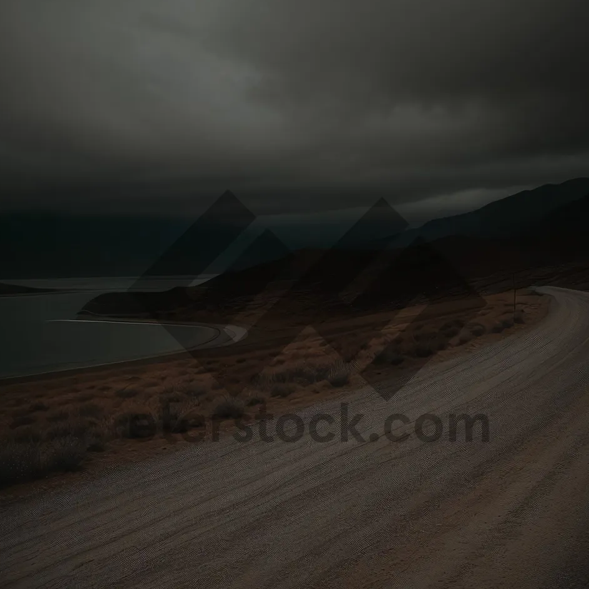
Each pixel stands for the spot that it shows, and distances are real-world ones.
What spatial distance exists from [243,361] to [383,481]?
68.7 ft

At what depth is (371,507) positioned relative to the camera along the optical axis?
202 inches

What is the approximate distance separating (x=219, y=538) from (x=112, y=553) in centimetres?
111

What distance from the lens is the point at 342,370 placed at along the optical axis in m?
12.9

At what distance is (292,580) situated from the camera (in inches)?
154

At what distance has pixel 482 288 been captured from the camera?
3036 inches

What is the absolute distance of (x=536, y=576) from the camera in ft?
12.5

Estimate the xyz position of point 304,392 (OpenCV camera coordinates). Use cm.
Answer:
(27, 271, 1175)

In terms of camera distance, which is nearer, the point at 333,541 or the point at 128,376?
the point at 333,541

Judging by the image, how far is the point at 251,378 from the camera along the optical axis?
628 inches

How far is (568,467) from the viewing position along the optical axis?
585cm

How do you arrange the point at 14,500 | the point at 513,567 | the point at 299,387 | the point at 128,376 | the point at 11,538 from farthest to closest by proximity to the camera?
the point at 128,376
the point at 299,387
the point at 14,500
the point at 11,538
the point at 513,567

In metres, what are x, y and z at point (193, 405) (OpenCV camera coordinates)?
(-2.51, 2.81, 10.77)

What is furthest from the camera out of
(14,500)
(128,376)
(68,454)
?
(128,376)

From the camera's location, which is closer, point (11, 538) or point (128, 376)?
point (11, 538)

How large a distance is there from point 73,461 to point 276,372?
316 inches

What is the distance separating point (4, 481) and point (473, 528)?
661 cm

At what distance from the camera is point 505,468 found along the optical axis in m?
5.95

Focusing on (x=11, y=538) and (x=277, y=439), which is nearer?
(x=11, y=538)

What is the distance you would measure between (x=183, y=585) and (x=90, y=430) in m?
5.88

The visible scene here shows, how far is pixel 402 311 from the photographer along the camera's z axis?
1826 inches

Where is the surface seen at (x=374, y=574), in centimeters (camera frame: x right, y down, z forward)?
(75, 263, 394)

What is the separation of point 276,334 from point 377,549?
52.9 meters
